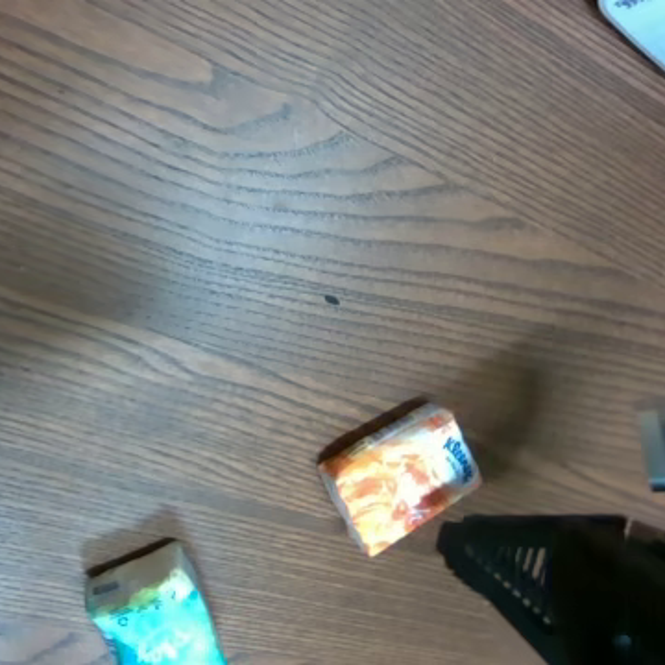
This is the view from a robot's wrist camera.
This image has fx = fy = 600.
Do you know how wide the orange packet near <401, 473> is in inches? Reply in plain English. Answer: Somewhere near 3.0 inches.
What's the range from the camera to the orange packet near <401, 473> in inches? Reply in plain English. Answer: It's about 12.3 inches away.
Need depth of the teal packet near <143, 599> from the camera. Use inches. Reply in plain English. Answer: 11.0 inches from the camera.
